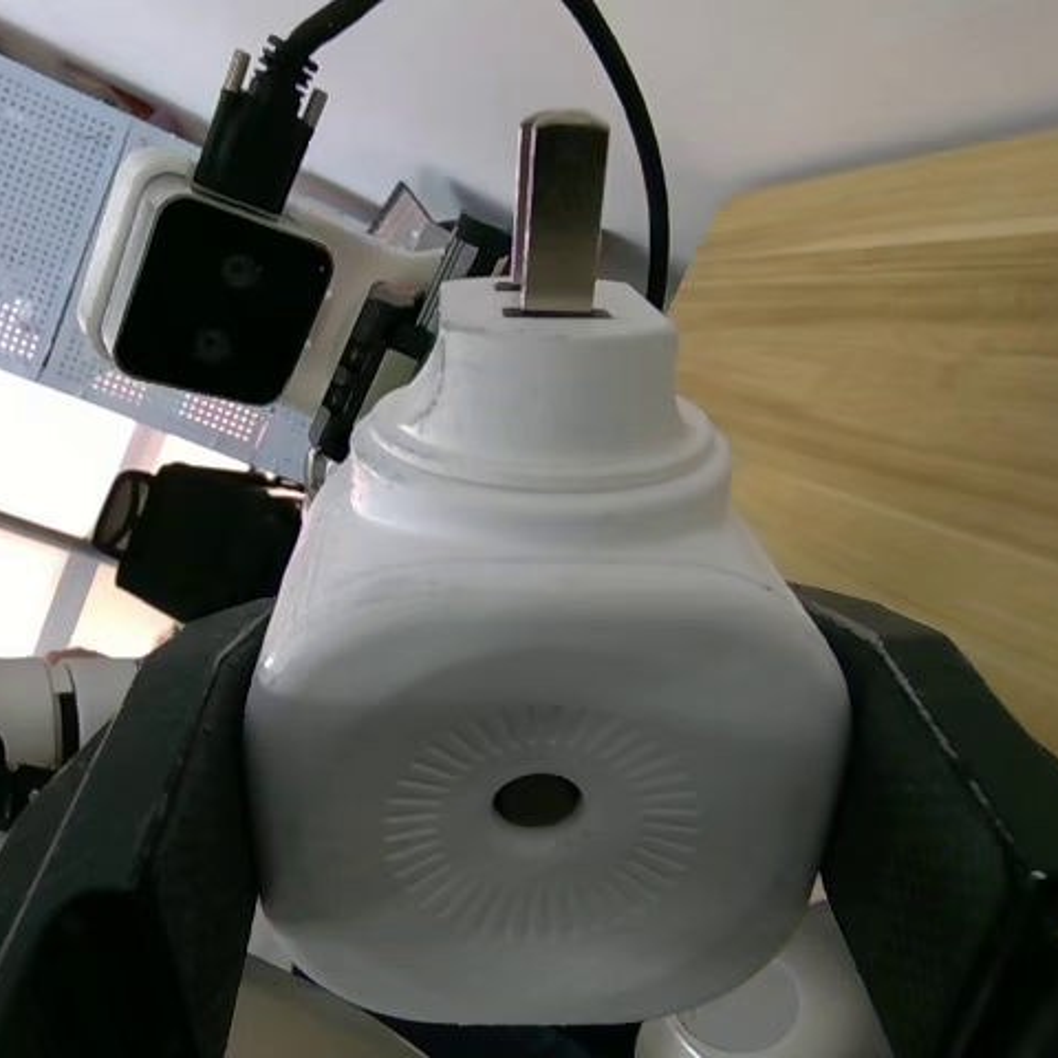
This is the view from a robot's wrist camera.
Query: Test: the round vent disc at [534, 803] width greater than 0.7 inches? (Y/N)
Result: Y
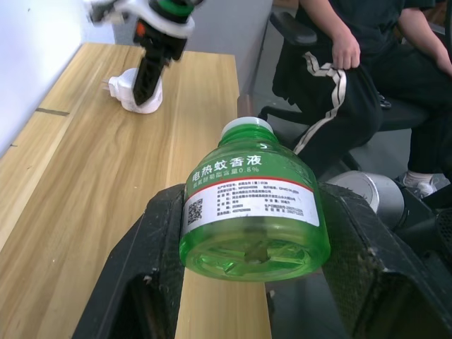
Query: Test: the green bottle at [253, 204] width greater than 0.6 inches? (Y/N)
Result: Y
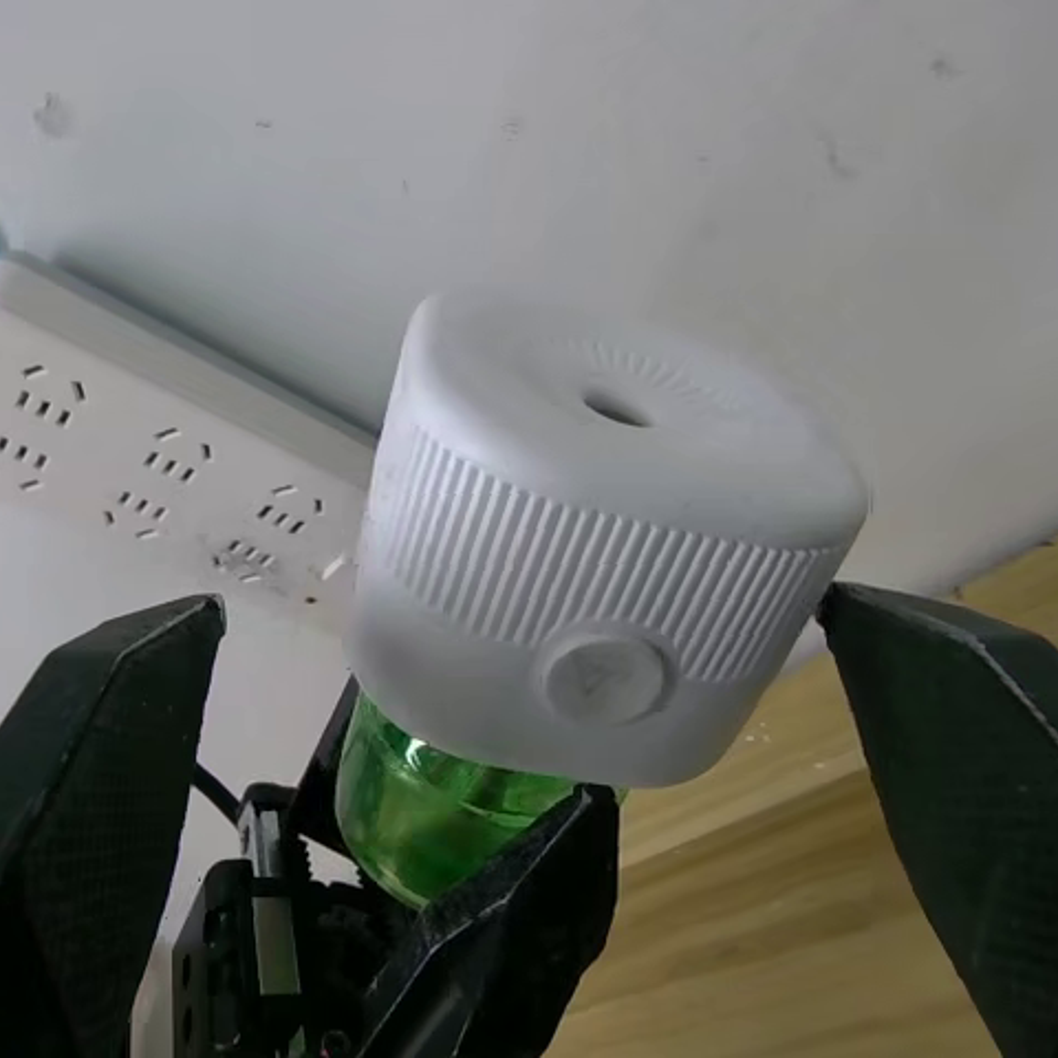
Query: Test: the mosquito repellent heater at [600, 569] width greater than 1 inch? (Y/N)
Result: Y
